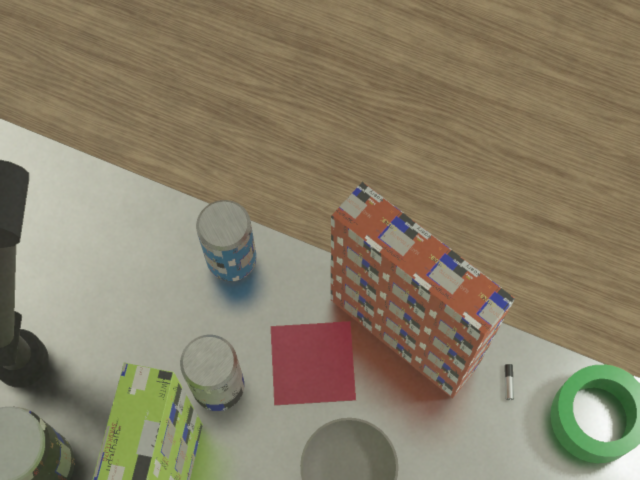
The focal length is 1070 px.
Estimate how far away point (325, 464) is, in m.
1.302
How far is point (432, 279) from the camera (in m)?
1.086
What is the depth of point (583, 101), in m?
2.339
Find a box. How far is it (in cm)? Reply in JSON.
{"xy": [412, 290], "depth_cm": 111.5}
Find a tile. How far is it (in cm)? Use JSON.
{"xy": [312, 363], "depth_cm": 134.9}
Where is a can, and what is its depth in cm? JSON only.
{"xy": [227, 240], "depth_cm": 128.1}
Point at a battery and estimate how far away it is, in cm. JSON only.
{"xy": [509, 382], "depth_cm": 133.1}
